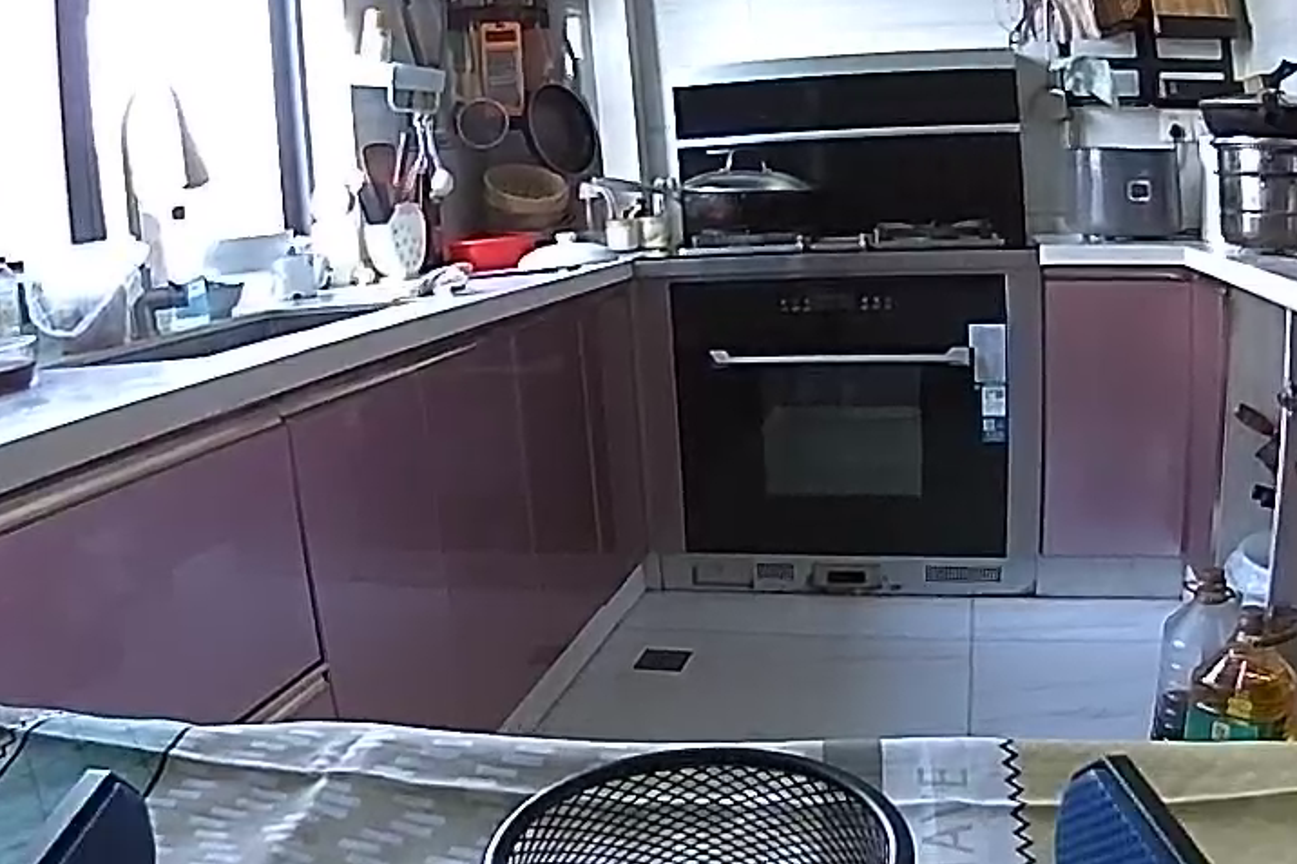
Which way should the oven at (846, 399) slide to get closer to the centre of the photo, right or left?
Left.
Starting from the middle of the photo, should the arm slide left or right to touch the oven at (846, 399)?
Right.
